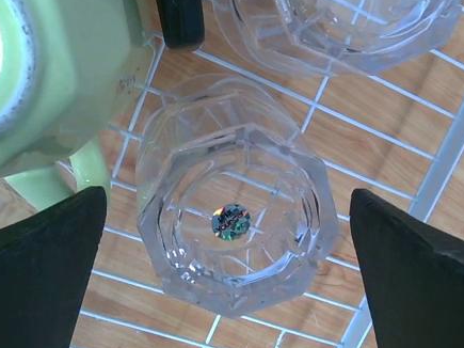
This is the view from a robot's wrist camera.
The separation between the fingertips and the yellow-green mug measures 8.3 centimeters.
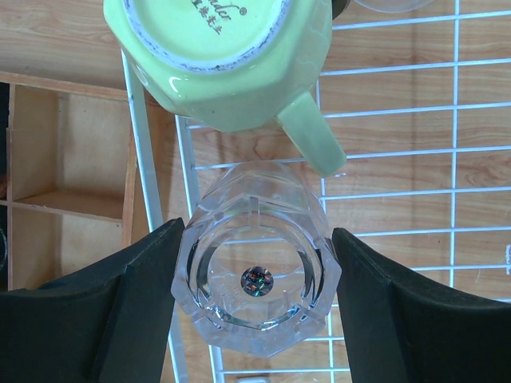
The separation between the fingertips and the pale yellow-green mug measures 8.3 centimeters.
